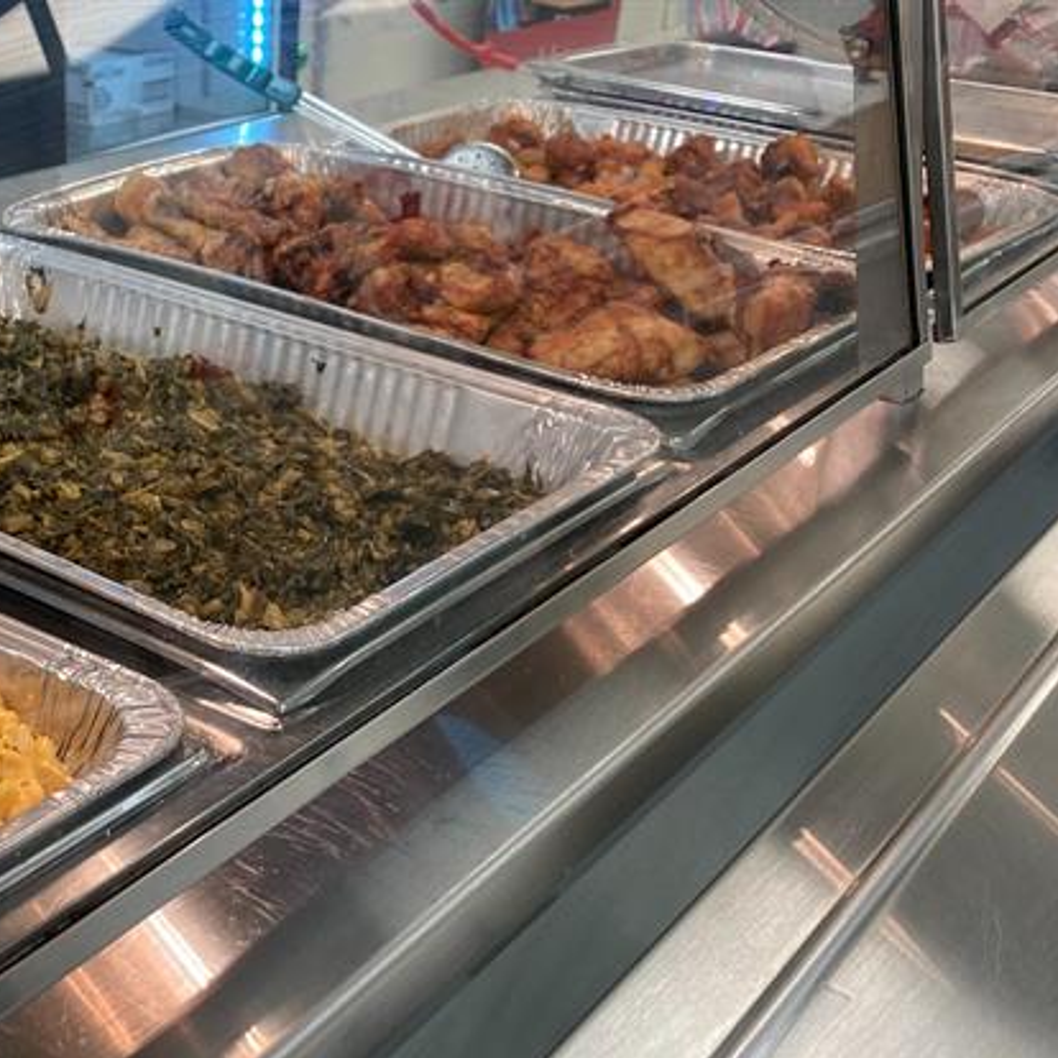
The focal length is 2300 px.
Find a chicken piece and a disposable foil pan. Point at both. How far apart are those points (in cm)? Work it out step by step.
Chicken piece: at (622, 346), depth: about 123.7 cm
Disposable foil pan: at (172, 325), depth: about 124.2 cm
Difference in the image plane: about 24.2 cm
Depth difference = 124.2 - 123.7 = 0.5 cm
Distance = sqrt(difference in the image plane^2 + depth difference^2) = sqrt(24.2^2 + 0.5^2) = 24.2 cm
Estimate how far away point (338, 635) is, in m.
0.945
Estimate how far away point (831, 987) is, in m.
0.984
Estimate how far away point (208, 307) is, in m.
1.245
